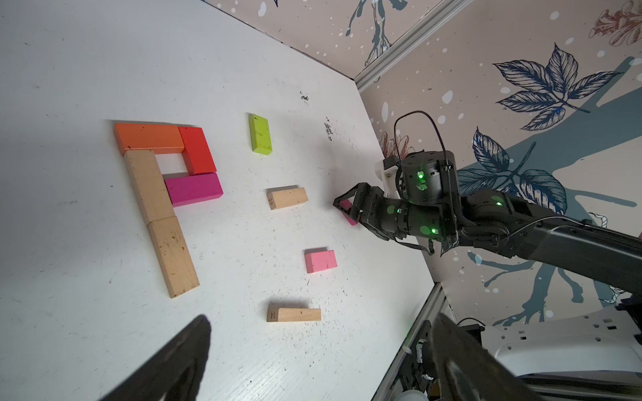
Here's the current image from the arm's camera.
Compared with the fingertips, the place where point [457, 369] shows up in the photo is lower.
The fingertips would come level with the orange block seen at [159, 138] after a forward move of 19.7 cm.
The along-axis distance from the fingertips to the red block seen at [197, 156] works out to 21.3 cm.
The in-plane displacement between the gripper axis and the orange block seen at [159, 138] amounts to 18.4 cm left and 2.6 cm up.
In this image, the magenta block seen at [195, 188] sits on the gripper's left.
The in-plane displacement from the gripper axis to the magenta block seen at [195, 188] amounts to 14.9 cm left and 2.6 cm down.
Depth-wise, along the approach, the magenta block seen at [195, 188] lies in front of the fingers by 18.2 cm.
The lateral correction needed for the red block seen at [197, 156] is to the left.
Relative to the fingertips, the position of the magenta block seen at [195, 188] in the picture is higher.
